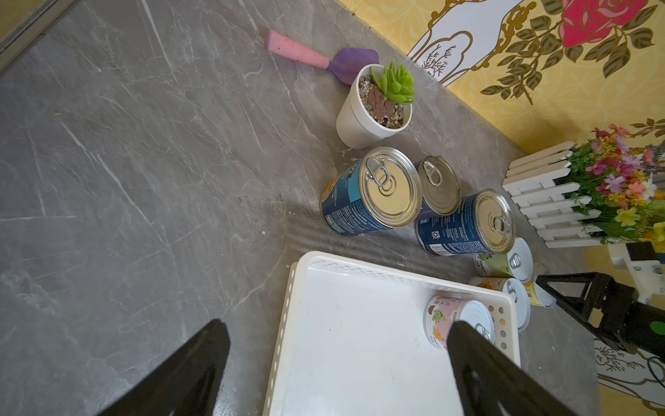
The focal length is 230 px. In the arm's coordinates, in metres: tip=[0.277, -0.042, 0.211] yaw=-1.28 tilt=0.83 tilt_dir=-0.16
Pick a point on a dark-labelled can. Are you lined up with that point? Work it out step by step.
Dark-labelled can: at (372, 200)
Going straight down, the gripper lands at: (259, 290)
Error right in the image: about 0.092 m
Error up in the image: about 0.087 m
Image right, in the arm's axes = (cos(yaw), sin(yaw)) = (cos(-1.28), sin(-1.28)) = (0.287, -0.958)
Image up, in the arm's axes = (-sin(yaw), cos(yaw)) = (0.958, 0.287)
Move = error right * image right + error up * image up = 0.092 * (0.287, -0.958) + 0.087 * (0.958, 0.287) = (0.110, -0.063) m
Target = tip + move = (0.277, -0.042) + (0.110, -0.063) = (0.387, -0.105) m
Length of the move = sqrt(0.110^2 + (-0.063)^2) = 0.127 m
Lined up (within 0.02 m)? 0.127 >= 0.02, so no
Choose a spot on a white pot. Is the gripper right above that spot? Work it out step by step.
White pot: at (361, 132)
Going straight down, the gripper lands at: (259, 290)
Error right in the image: about 0.116 m
Error up in the image: about 0.195 m
Image right, in the arm's axes = (cos(yaw), sin(yaw)) = (cos(-1.28), sin(-1.28)) = (0.287, -0.958)
Image up, in the arm's axes = (-sin(yaw), cos(yaw)) = (0.958, 0.287)
Move = error right * image right + error up * image up = 0.116 * (0.287, -0.958) + 0.195 * (0.958, 0.287) = (0.220, -0.055) m
Target = tip + move = (0.277, -0.042) + (0.220, -0.055) = (0.497, -0.097) m
Length of the move = sqrt(0.220^2 + (-0.055)^2) = 0.227 m
Lined up (within 0.02 m)? 0.227 >= 0.02, so no
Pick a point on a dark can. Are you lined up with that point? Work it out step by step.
Dark can: at (440, 179)
Going straight down, the gripper lands at: (259, 290)
Error right in the image: about 0.198 m
Error up in the image: about 0.124 m
Image right, in the arm's axes = (cos(yaw), sin(yaw)) = (cos(-1.28), sin(-1.28)) = (0.287, -0.958)
Image up, in the arm's axes = (-sin(yaw), cos(yaw)) = (0.958, 0.287)
Move = error right * image right + error up * image up = 0.198 * (0.287, -0.958) + 0.124 * (0.958, 0.287) = (0.176, -0.154) m
Target = tip + move = (0.277, -0.042) + (0.176, -0.154) = (0.453, -0.196) m
Length of the move = sqrt(0.176^2 + (-0.154)^2) = 0.234 m
Lined up (within 0.02 m)? 0.234 >= 0.02, so no
